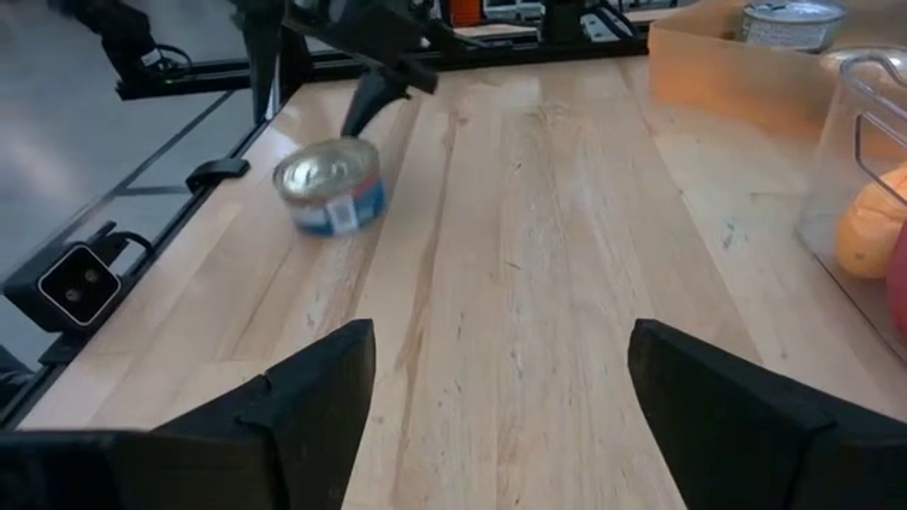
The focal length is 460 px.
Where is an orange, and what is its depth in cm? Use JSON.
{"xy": [873, 217], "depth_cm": 24.8}
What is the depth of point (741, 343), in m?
0.249
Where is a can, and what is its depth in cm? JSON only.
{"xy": [329, 184], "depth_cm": 35.1}
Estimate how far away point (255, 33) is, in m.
0.323
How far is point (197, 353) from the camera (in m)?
0.286
